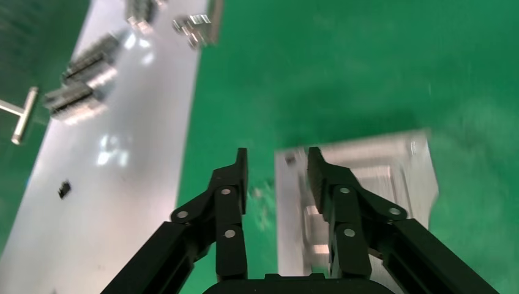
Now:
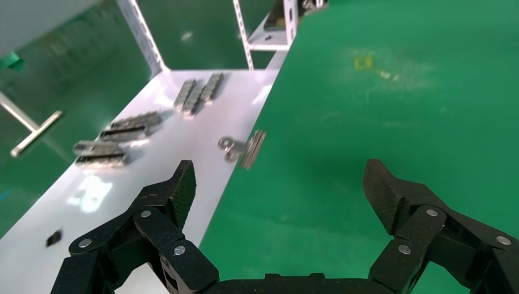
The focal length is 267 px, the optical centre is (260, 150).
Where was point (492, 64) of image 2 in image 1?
out of view
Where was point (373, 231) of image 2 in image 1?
[371, 61]
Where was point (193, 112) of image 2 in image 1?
[149, 21]
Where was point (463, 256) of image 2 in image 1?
on the gripper
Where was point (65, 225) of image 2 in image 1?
[69, 175]
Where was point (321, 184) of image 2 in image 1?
[302, 32]
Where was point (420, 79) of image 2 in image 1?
out of view
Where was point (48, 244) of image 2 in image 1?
[61, 196]
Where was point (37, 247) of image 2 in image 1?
[54, 201]
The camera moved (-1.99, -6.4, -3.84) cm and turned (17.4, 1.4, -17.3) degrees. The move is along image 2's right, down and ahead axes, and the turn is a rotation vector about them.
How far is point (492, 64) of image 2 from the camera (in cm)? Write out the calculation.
Match in image 1: out of view, so can't triangulate
Estimated depth ≈ 44.7 cm
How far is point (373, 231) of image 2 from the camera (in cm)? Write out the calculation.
Match in image 1: (371, 61)
Lens distortion: small
With the camera's turn undone = (371, 61) rotated by (-17.4, -1.4, 17.3) degrees = (368, 178)
Parallax in y = 178 - 231 = -53 px
Pixels from centre = 178 - 150 = 28 px
Depth = (focal length · move down - pixels from centre · move ahead) / parallax = (267 · (-6.4) - 28 · (-3.84)) / (-53) = (-1708.8 - (-107.52)) / (-53) = -1601.28 / (-53) = 30.2 cm
